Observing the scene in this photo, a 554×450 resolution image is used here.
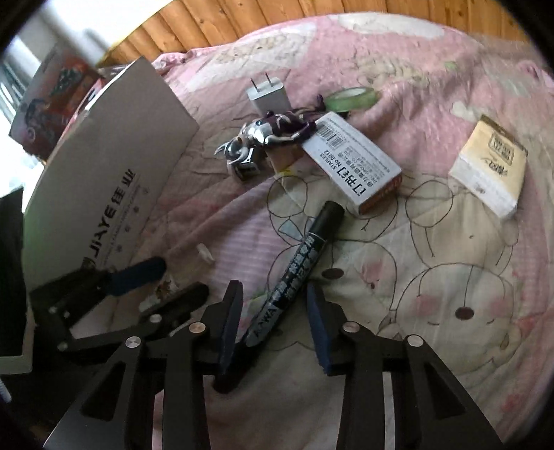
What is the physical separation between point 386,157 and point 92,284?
21.9 cm

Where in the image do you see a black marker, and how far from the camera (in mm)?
[299,268], 119 mm

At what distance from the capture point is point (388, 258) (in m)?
0.11

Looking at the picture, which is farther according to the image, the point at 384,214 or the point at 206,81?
the point at 206,81

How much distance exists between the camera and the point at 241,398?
0.336 feet

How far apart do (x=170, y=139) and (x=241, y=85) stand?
0.433 feet

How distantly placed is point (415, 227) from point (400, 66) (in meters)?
0.22

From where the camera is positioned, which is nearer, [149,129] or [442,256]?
[442,256]

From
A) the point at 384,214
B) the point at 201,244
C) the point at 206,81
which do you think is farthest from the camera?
the point at 206,81

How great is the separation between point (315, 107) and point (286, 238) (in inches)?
5.15

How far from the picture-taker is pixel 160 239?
0.18 metres

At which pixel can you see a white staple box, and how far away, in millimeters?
(356, 165), 123 millimeters

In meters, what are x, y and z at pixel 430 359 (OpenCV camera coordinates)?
(0.056, 0.048, 0.053)

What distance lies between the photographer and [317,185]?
14.9 centimetres

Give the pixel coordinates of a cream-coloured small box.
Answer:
(491, 169)

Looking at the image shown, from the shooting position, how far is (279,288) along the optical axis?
0.12m

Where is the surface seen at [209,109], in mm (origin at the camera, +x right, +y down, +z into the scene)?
(-91, -159, 258)

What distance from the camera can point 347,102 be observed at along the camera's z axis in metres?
0.16

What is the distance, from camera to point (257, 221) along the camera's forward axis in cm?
15.3

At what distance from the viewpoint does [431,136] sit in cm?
13.4

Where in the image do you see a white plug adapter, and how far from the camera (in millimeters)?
(266, 91), 160 millimeters

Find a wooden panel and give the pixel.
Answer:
[260,17]
